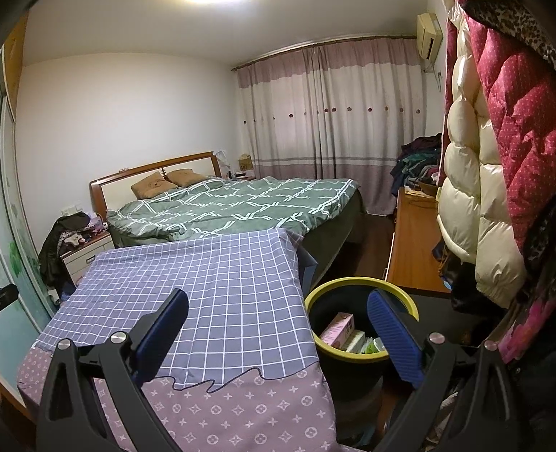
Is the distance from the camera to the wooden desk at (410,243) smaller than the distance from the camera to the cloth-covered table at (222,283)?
no

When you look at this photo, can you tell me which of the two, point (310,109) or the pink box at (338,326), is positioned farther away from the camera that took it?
point (310,109)

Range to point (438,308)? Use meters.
0.541

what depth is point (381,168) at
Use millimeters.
2629

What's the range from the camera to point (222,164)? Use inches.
133.8

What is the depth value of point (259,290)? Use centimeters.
41.5

